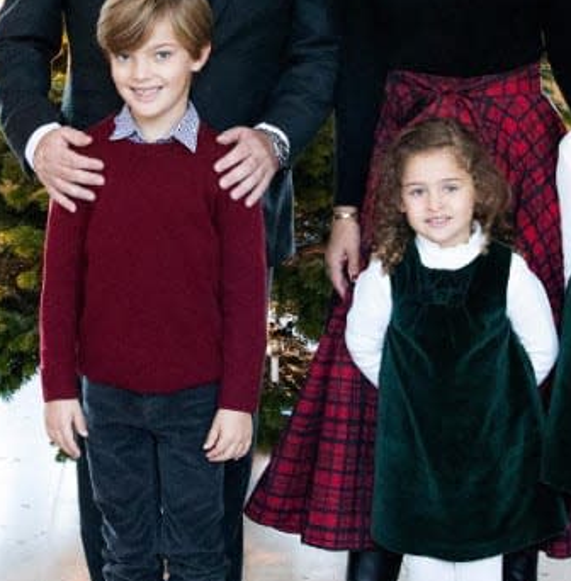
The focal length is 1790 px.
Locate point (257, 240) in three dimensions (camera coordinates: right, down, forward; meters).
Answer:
(-0.04, -0.07, 2.63)

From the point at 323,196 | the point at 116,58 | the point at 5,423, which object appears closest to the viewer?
the point at 116,58

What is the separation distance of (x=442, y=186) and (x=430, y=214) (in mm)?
45

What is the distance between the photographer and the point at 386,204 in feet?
8.71

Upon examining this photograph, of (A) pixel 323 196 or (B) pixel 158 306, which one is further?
(A) pixel 323 196

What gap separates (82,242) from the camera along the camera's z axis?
263 cm

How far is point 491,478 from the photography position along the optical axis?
8.59ft

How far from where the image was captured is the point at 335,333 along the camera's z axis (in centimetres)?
284

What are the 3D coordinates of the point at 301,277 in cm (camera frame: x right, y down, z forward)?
(4, -3, 395)

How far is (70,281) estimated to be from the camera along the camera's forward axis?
103 inches

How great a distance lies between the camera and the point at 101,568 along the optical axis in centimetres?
286

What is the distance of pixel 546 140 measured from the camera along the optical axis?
2.78 m

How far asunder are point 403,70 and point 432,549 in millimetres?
747

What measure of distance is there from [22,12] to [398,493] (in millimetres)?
945

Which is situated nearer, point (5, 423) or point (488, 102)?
point (488, 102)

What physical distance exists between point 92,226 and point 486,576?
0.78 meters

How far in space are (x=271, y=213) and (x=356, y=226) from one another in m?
0.15

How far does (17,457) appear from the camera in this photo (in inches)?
188

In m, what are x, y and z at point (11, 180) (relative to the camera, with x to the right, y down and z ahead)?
(-0.59, -0.23, 3.82)

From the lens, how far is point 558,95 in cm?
405

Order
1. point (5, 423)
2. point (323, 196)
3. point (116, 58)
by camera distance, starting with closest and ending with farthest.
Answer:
1. point (116, 58)
2. point (323, 196)
3. point (5, 423)

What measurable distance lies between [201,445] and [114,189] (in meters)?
0.40

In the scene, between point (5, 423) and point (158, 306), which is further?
point (5, 423)
